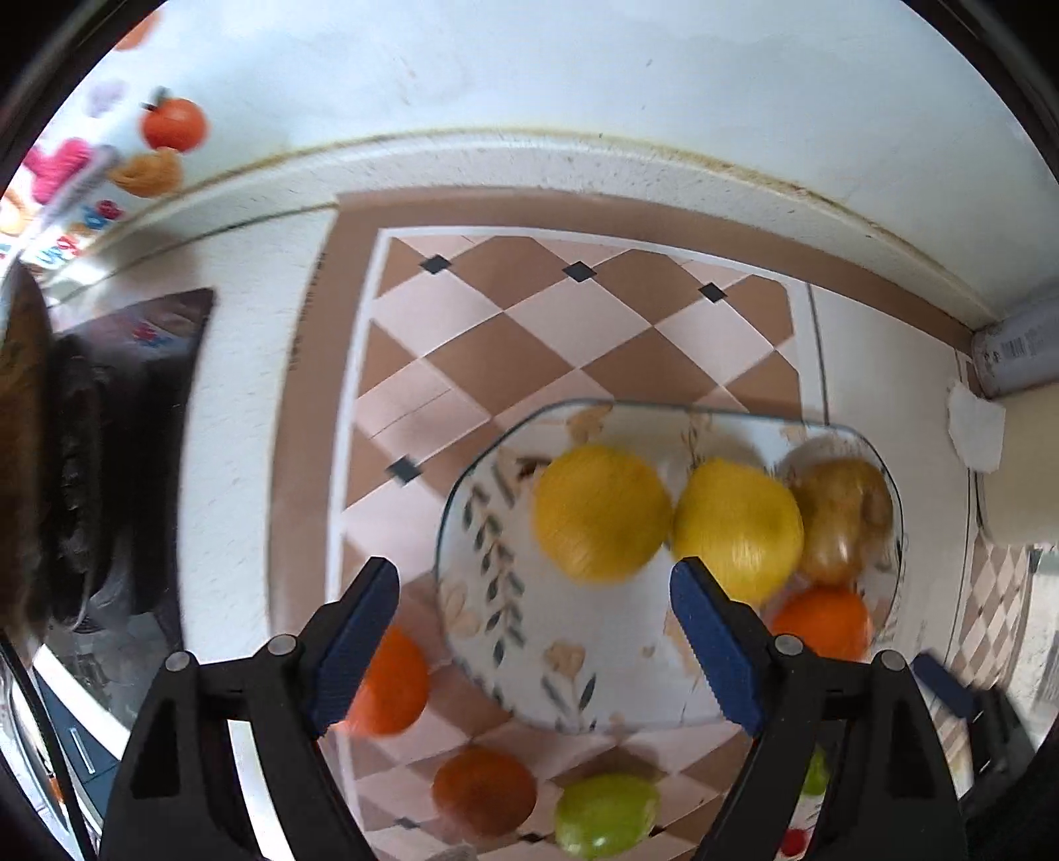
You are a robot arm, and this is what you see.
The yellow fruit at 601,503 — how wide is it in reality? Roughly is fine.
Around 5 centimetres across.
Estimate depth: the patterned plate. Roughly is fine.
Maybe 18 centimetres.
Can you tell how far the yellow fruit at 601,503 is from the camera? Roughly is fine.
Roughly 14 centimetres.
